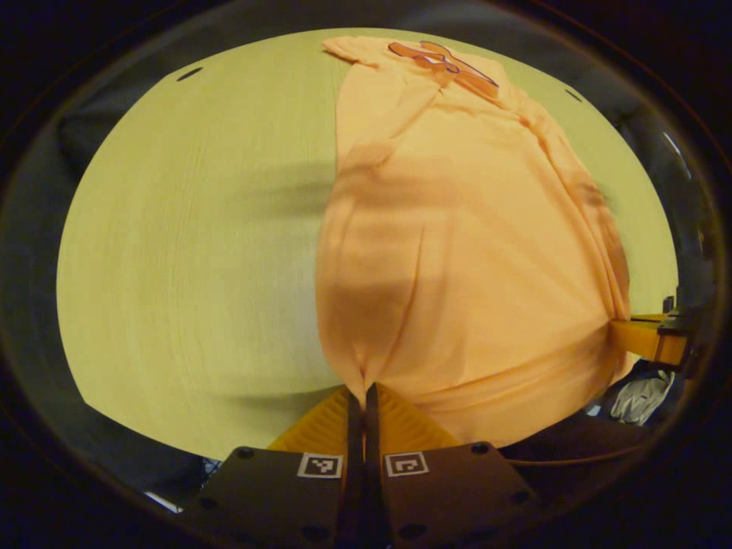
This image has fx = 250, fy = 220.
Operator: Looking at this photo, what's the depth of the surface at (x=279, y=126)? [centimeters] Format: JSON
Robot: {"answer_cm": 16.5}
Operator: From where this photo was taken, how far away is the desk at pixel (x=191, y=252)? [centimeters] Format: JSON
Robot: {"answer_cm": 14.2}
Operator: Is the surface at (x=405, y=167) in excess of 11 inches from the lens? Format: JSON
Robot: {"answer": false}
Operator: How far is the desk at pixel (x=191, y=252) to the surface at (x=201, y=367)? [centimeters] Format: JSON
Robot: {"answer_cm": 9.3}
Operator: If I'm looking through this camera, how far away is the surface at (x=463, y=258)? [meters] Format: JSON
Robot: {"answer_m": 0.149}
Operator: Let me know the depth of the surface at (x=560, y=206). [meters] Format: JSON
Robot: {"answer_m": 0.165}
